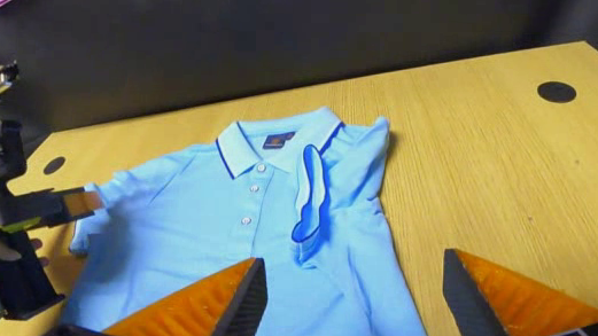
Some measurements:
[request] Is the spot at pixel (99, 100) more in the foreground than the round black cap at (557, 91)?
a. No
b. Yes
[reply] a
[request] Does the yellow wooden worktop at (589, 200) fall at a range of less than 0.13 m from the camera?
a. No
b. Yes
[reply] a
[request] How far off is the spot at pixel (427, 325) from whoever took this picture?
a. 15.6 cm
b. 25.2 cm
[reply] b
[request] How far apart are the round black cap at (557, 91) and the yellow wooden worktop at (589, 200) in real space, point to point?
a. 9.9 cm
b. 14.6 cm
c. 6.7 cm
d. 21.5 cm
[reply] d
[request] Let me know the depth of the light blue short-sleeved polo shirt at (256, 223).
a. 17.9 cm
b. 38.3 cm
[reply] b
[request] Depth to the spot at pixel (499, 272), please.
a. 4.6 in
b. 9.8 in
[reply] a
